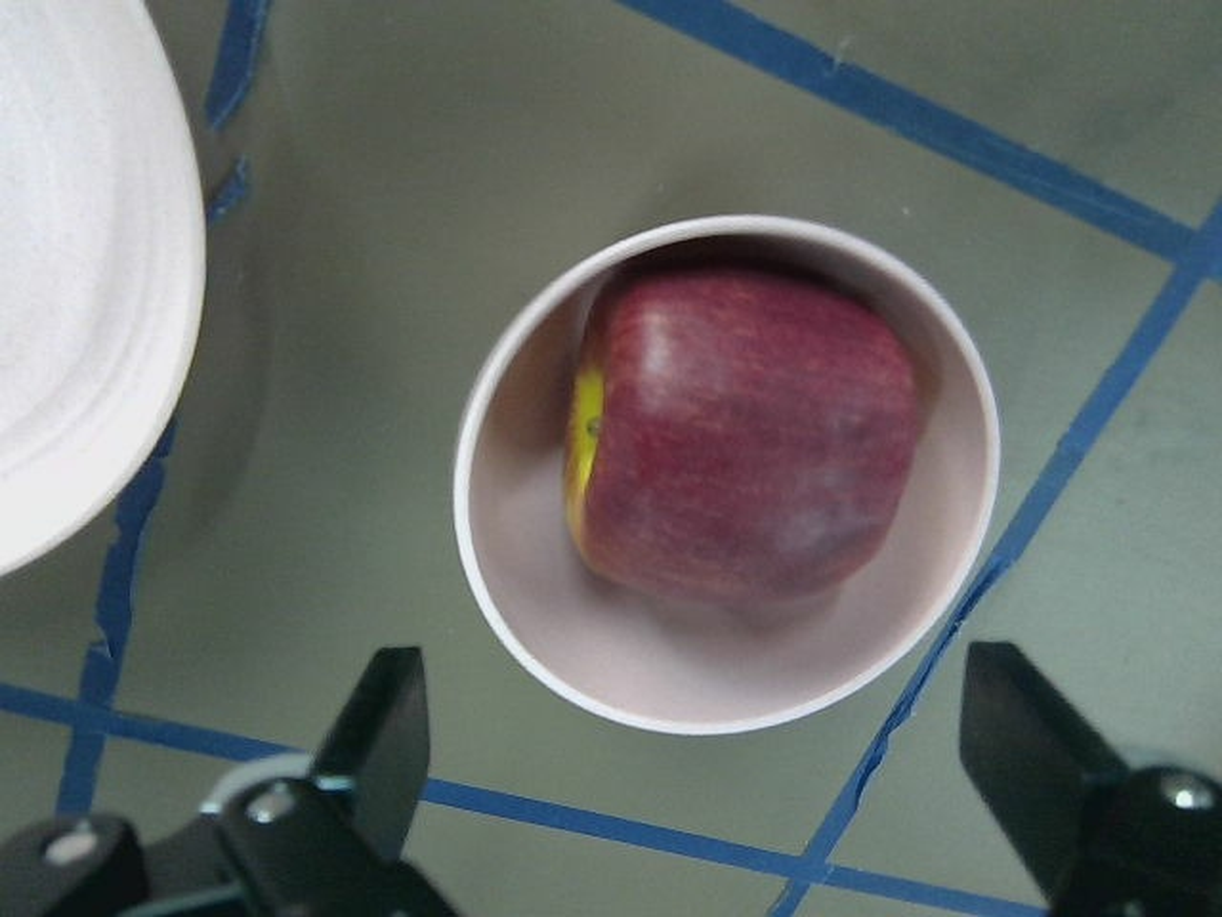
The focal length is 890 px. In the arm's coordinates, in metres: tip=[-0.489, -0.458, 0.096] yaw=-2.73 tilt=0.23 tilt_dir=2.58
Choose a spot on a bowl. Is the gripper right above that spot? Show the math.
Bowl: pixel (646, 663)
Where the gripper would land: (661, 572)
Gap right in the picture ≈ -0.002 m
Gap up in the picture ≈ -0.039 m
Picture right, in the arm's axes = (cos(yaw), sin(yaw)) = (cos(-2.73), sin(-2.73)) = (-0.916, -0.400)
Picture up, in the arm's axes = (-sin(yaw), cos(yaw)) = (0.400, -0.916)
Move = gap right × picture right + gap up × picture up = -0.002 × (-0.916, -0.400) + (-0.039) × (0.400, -0.916) = (-0.014, 0.037) m
Target = tip + move = (-0.489, -0.458) + (-0.014, 0.037) = (-0.503, -0.421) m
Distance to move = √((-0.014)² + 0.037²) = 0.040 m
Lined up (within 0.02 m)? 0.040 ≥ 0.02, so no
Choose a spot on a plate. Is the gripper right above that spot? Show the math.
Plate: pixel (100, 176)
Where the gripper would land: (661, 572)
Gap right in the picture ≈ -0.118 m
Gap up in the picture ≈ 0.081 m
Picture right, in the arm's axes = (cos(yaw), sin(yaw)) = (cos(-2.73), sin(-2.73)) = (-0.916, -0.400)
Picture up, in the arm's axes = (-sin(yaw), cos(yaw)) = (0.400, -0.916)
Move = gap right × picture right + gap up × picture up = -0.118 × (-0.916, -0.400) + 0.081 × (0.400, -0.916) = (0.140, -0.027) m
Target = tip + move = (-0.489, -0.458) + (0.140, -0.027) = (-0.349, -0.485) m
Distance to move = √(0.140² + (-0.027)²) = 0.143 m
Lined up (within 0.02 m)? 0.143 ≥ 0.02, so no
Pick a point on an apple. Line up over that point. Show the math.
Apple: pixel (745, 411)
Where the gripper would land: (661, 572)
Gap right in the picture ≈ 0.018 m
Gap up in the picture ≈ 0.035 m
Picture right, in the arm's axes = (cos(yaw), sin(yaw)) = (cos(-2.73), sin(-2.73)) = (-0.916, -0.400)
Picture up, in the arm's axes = (-sin(yaw), cos(yaw)) = (0.400, -0.916)
Move = gap right × picture right + gap up × picture up = 0.018 × (-0.916, -0.400) + 0.035 × (0.400, -0.916) = (-0.002, -0.039) m
Target = tip + move = (-0.489, -0.458) + (-0.002, -0.039) = (-0.491, -0.497) m
Distance to move = √((-0.002)² + (-0.039)²) = 0.039 m
Lined up to begin with (within 0.02 m)? 0.039 ≥ 0.02, so no
